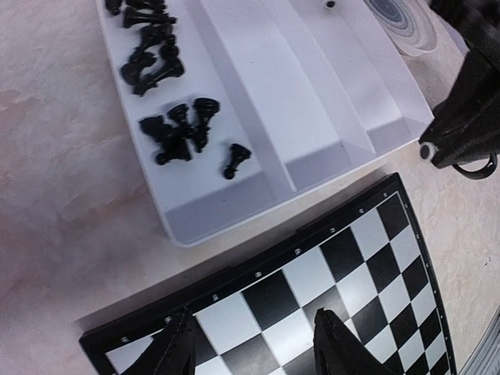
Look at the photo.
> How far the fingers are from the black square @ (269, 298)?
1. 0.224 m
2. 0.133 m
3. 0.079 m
3.
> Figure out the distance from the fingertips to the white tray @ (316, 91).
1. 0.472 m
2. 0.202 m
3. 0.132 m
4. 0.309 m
2.
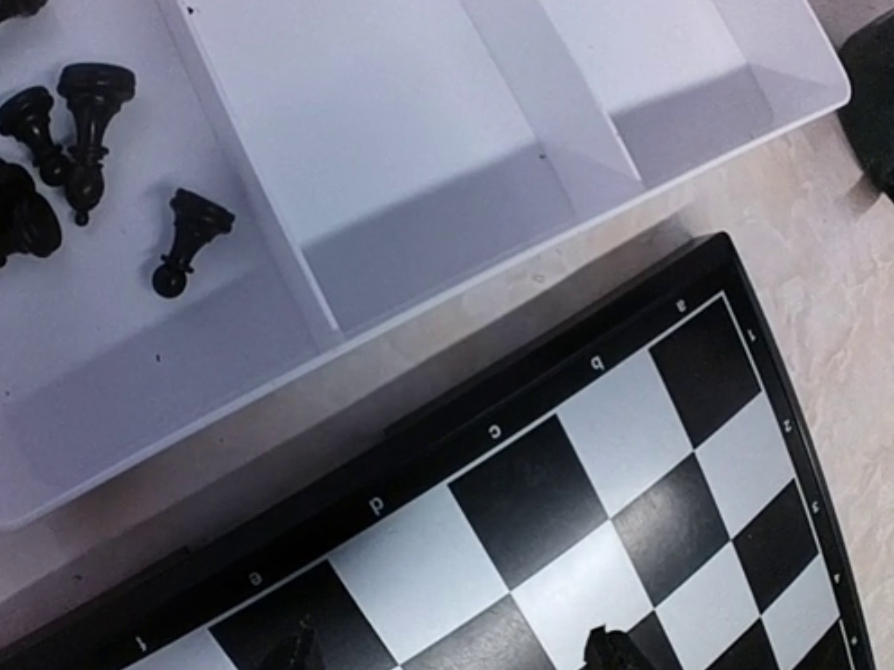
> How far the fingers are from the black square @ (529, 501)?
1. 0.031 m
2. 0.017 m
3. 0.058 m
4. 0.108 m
3.
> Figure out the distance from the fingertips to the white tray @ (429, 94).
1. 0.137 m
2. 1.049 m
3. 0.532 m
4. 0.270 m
1.
